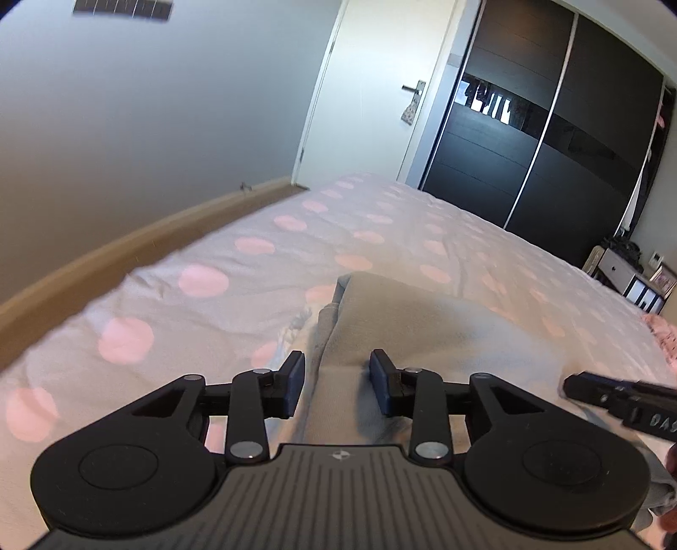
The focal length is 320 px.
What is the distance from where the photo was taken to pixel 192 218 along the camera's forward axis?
144.6 centimetres

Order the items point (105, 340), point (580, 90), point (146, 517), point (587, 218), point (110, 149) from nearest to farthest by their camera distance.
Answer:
1. point (146, 517)
2. point (105, 340)
3. point (110, 149)
4. point (580, 90)
5. point (587, 218)

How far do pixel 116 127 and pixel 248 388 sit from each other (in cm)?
123.3

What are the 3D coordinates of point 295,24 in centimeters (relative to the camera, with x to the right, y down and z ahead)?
(-26.3, -149.2, 136.7)

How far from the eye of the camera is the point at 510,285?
2.381ft

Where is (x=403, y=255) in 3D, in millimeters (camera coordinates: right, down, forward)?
(134, -57, 672)

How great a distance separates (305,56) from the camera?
5.360 ft

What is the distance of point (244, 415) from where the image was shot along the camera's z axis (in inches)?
2.80

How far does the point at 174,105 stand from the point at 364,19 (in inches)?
58.99

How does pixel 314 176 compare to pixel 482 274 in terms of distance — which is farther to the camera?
pixel 314 176

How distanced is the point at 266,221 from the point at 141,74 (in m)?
0.882

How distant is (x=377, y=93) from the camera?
1863mm

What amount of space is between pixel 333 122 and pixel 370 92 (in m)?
0.349

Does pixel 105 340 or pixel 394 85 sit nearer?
pixel 105 340

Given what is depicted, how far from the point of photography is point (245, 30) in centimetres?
110.1

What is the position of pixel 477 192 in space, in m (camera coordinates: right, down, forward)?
(0.956, -0.629, 2.001)

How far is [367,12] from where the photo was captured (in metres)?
1.588

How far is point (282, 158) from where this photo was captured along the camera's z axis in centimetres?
204.0

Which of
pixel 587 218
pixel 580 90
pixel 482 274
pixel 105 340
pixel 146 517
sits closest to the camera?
pixel 146 517

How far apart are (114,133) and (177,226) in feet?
1.958

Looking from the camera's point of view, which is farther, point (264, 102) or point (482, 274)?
point (264, 102)

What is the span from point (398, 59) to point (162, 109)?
5.049 feet

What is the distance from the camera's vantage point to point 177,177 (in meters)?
1.255
